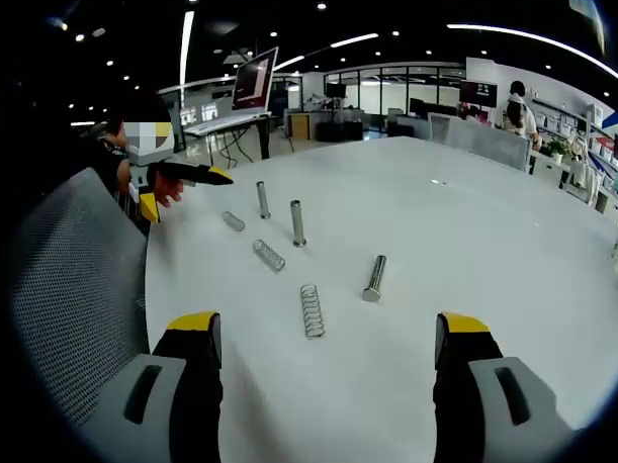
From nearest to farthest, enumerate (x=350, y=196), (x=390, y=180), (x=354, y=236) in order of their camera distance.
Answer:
(x=354, y=236), (x=350, y=196), (x=390, y=180)

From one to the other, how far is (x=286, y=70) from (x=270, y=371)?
6176 mm

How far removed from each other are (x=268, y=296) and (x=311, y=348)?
2.82 inches

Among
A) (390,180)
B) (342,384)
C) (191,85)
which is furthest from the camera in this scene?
(191,85)

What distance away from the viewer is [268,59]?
0.616 m

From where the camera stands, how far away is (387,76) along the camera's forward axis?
4.029 metres

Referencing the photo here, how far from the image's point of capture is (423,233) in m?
0.281

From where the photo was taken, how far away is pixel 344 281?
0.716ft

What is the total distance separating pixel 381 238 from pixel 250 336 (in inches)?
8.05

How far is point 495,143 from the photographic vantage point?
73.2 cm

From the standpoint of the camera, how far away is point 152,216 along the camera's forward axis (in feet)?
0.657

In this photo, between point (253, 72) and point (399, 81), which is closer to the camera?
point (253, 72)

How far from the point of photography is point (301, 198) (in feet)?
1.317

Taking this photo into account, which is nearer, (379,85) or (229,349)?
(229,349)

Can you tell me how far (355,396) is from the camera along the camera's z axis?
0.382ft

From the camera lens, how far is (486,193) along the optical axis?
0.402m

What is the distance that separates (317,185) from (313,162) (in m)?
0.205

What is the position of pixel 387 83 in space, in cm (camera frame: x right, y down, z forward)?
(191.0, -367.4, 412.7)

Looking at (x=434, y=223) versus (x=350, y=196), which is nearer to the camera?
(x=434, y=223)

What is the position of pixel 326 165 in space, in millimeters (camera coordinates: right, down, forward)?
(48, -189, 592)

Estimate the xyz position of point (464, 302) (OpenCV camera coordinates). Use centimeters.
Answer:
(15.9, 7.6, 16.9)

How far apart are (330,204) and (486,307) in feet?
0.955

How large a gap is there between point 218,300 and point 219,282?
0.092 ft
